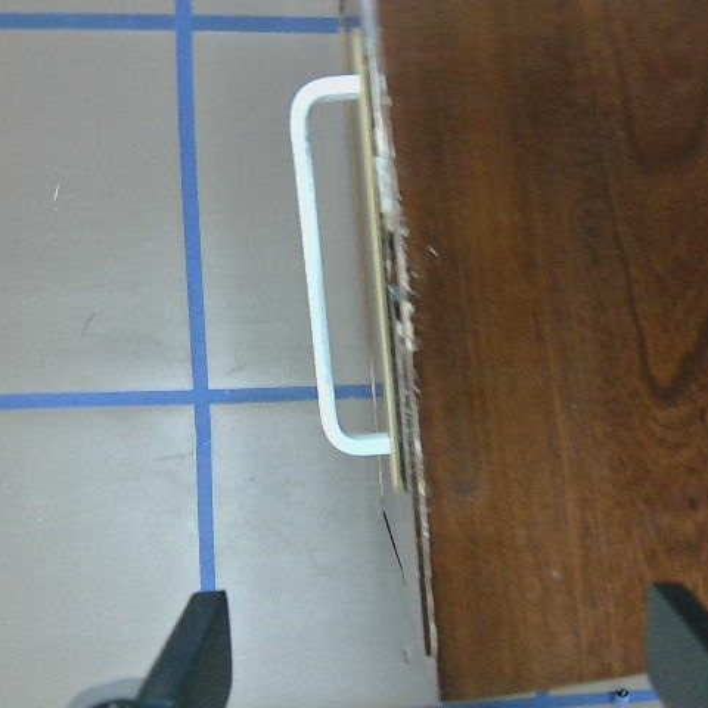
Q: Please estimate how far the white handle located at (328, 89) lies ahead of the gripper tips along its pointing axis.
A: About 152 millimetres along the axis.
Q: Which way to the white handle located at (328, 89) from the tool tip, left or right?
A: It's left for the white handle located at (328, 89).
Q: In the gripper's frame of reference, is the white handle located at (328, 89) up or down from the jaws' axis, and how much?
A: Go 156 millimetres up.
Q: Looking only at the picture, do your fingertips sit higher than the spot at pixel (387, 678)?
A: Yes.
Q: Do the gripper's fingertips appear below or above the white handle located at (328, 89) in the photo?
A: The gripper's fingertips appear below the white handle located at (328, 89) in the photo.
